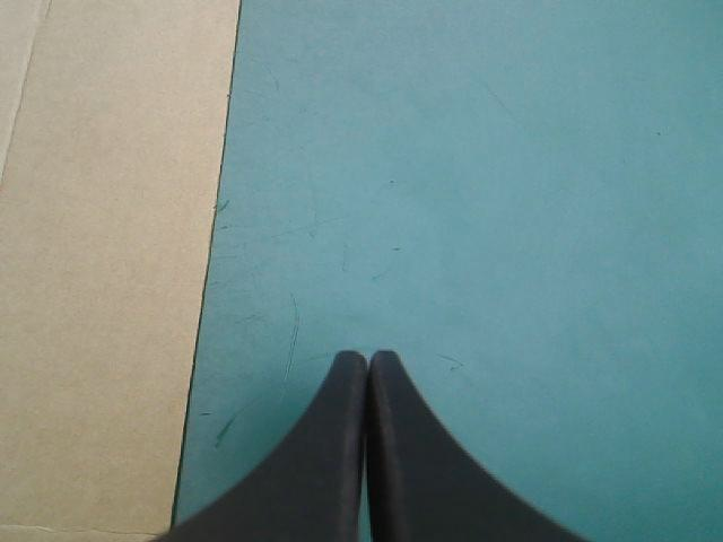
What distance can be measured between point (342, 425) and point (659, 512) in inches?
9.63

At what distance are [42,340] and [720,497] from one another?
32.3 centimetres

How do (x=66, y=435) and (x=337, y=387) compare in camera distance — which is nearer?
(x=337, y=387)

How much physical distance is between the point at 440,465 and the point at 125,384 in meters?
0.211

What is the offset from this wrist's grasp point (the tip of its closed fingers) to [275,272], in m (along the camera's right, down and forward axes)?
(-0.043, -0.019, 0.148)

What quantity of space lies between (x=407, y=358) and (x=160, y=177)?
0.149 meters

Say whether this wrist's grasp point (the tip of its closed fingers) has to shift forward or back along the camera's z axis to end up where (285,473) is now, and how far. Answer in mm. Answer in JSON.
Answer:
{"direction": "back", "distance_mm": 48}

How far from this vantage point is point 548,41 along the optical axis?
0.320 metres

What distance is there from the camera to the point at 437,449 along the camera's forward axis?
81mm

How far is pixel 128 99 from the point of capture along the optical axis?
28.2 centimetres

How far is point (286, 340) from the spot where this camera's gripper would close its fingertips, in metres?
0.146

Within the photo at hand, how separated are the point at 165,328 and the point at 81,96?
0.407 ft

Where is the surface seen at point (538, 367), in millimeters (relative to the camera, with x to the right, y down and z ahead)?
(87, 60, 273)

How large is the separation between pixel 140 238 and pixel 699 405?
0.284 m

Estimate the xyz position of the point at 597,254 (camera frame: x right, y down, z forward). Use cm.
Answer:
(12.3, 0.5, 29.1)

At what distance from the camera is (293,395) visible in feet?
0.844

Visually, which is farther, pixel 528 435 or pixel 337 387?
pixel 528 435

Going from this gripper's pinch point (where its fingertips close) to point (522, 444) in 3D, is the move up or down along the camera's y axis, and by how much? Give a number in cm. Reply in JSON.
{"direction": "down", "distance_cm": 6.1}

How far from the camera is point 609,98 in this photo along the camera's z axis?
316 millimetres

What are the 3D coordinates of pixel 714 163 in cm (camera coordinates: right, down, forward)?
(19.7, -4.6, 31.4)

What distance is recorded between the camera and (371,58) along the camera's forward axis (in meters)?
0.304

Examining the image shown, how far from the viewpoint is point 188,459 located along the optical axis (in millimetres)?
246

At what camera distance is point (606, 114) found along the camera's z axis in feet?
1.026

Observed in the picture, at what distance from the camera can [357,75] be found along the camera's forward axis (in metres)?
0.301
